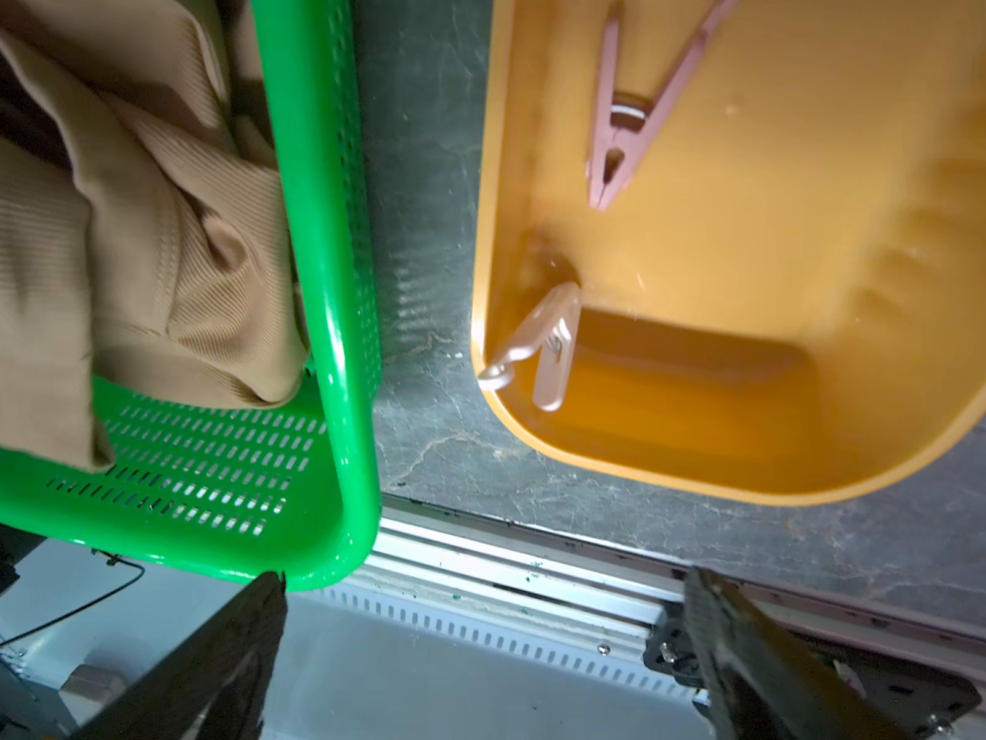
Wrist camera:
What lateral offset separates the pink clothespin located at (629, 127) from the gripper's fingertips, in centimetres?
Right: 6 cm.

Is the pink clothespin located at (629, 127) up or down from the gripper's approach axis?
Up.

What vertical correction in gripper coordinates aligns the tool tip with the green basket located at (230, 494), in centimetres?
Down: 7 cm.

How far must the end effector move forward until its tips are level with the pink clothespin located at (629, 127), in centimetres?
12 cm.

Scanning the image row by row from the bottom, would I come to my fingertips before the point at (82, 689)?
No.

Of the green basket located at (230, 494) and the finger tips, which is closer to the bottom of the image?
The finger tips.

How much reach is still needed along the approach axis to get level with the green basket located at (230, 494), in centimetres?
10 cm.

